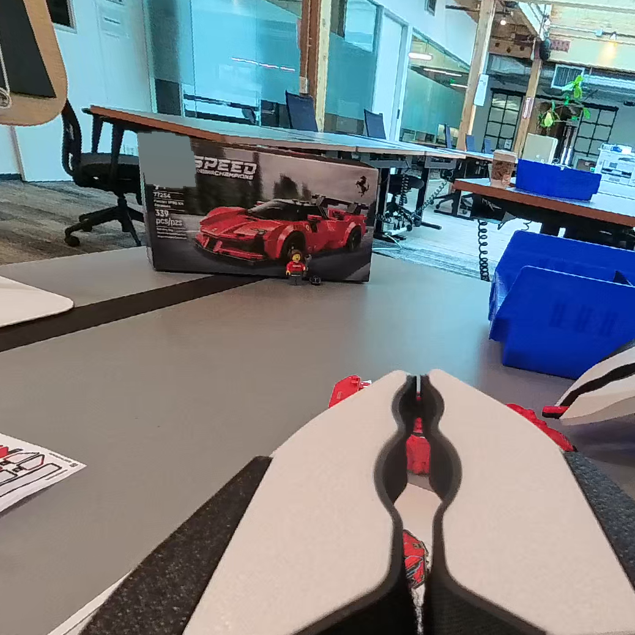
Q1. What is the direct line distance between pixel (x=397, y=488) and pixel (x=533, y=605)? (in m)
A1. 0.043

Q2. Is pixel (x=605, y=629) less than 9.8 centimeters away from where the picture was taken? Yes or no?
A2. yes

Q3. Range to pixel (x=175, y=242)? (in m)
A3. 0.646

